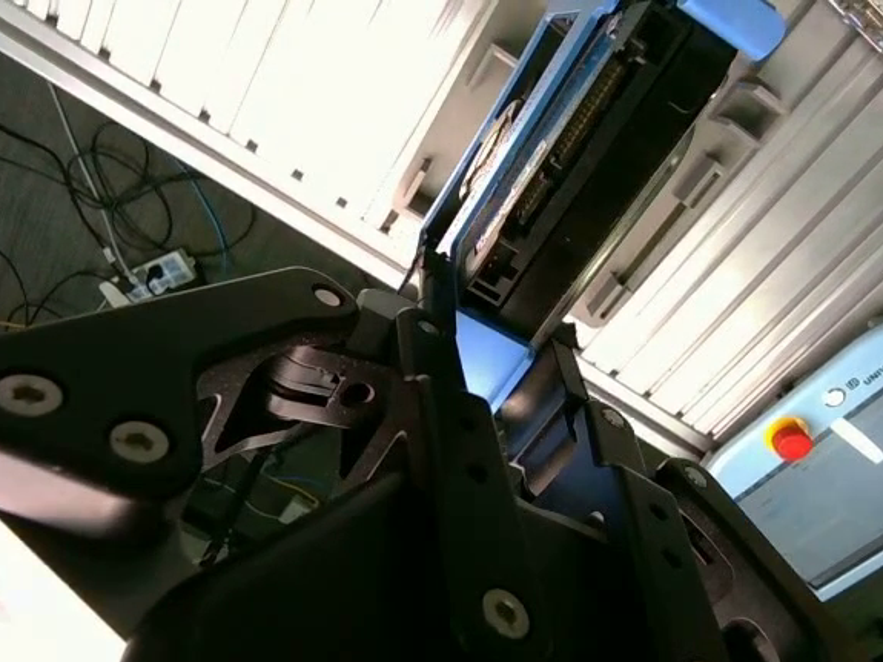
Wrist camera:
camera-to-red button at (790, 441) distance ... 20 inches.
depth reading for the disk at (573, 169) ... 5 inches.
